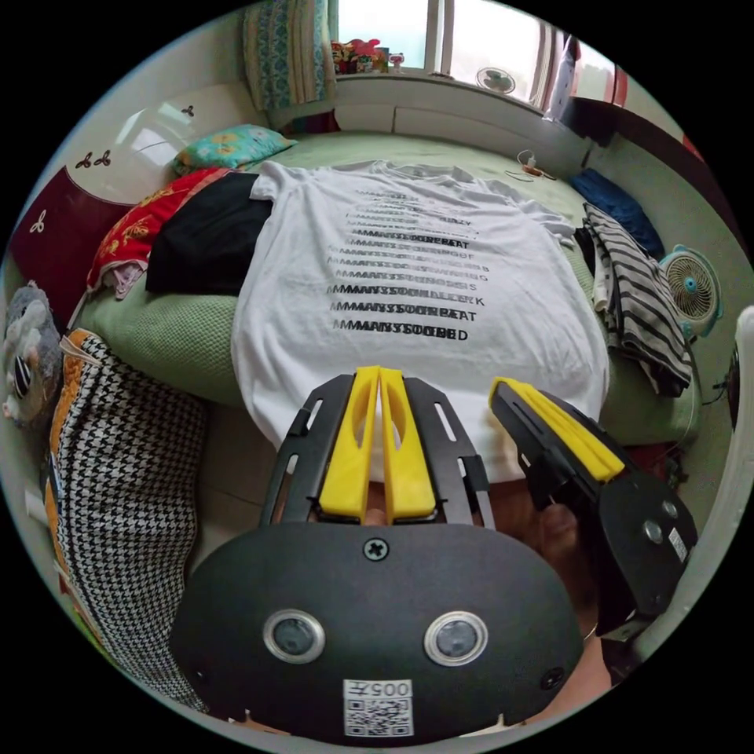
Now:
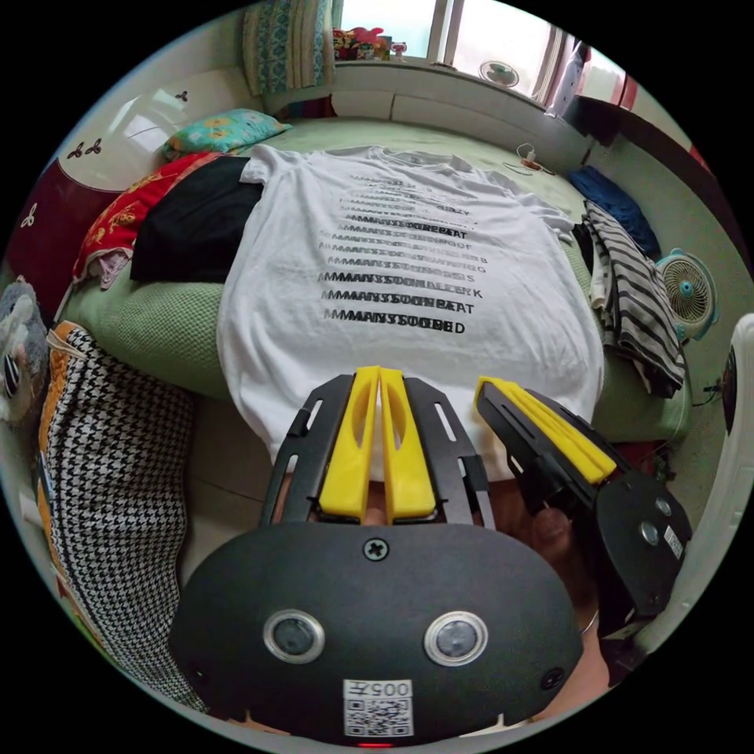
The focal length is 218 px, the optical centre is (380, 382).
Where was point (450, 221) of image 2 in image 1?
[452, 232]
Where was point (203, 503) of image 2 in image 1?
[214, 510]
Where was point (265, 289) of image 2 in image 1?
[276, 301]
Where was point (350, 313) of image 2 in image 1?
[358, 323]
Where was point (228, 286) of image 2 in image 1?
[241, 299]
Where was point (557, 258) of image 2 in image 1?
[558, 264]
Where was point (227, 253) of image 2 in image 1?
[240, 267]
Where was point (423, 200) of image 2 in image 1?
[426, 213]
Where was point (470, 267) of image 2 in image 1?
[473, 276]
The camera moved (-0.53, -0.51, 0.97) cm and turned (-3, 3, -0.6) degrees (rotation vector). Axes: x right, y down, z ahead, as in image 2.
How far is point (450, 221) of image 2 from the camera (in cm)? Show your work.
Same point in image 1: (452, 232)
Lens distortion: too large to triangulate
Depth by eye: about 28.6 cm
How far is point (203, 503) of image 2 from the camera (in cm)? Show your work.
Same point in image 1: (214, 510)
Lens distortion: too large to triangulate
Depth by eye: about 51.2 cm
